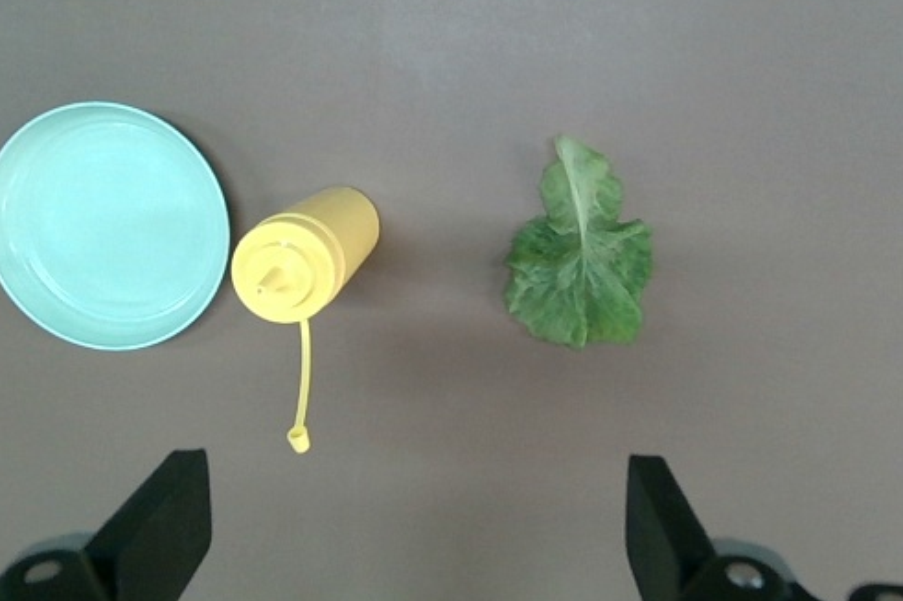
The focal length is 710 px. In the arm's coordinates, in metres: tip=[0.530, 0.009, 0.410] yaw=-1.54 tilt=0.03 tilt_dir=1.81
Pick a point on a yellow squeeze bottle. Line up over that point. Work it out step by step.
Yellow squeeze bottle: at (297, 258)
Spot straight below the gripper: (470, 225)
Error right in the picture ~ -0.094 m
Error up in the picture ~ 0.006 m (measured in the arm's xy plane; from this camera angle, the point appears below the landing spot)
Picture right, in the arm's axes = (cos(yaw), sin(yaw)) = (cos(-1.54), sin(-1.54)) = (0.031, -1.000)
Picture up, in the arm's axes = (-sin(yaw), cos(yaw)) = (1.000, 0.031)
Move = error right * picture right + error up * picture up = -0.094 * (0.031, -1.000) + 0.006 * (1.000, 0.031) = (0.003, 0.094) m
Goal = tip + move = (0.530, 0.009) + (0.003, 0.094) = (0.533, 0.103) m
Length of the move = sqrt(0.003**2 + 0.094**2) = 0.094 m
Already lined up (within 0.02 m)? 0.094 >= 0.02, so no
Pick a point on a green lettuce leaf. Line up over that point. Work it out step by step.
Green lettuce leaf: at (580, 265)
Spot straight below the gripper: (470, 225)
Error right in the picture ~ 0.085 m
Error up in the picture ~ -0.030 m
Picture right, in the arm's axes = (cos(yaw), sin(yaw)) = (cos(-1.54), sin(-1.54)) = (0.031, -1.000)
Picture up, in the arm's axes = (-sin(yaw), cos(yaw)) = (1.000, 0.031)
Move = error right * picture right + error up * picture up = 0.085 * (0.031, -1.000) + (-0.030) * (1.000, 0.031) = (-0.027, -0.086) m
Goal = tip + move = (0.530, 0.009) + (-0.027, -0.086) = (0.503, -0.077) m
Length of the move = sqrt((-0.027)**2 + (-0.086)**2) = 0.090 m
Already lined up (within 0.02 m)? 0.090 >= 0.02, so no
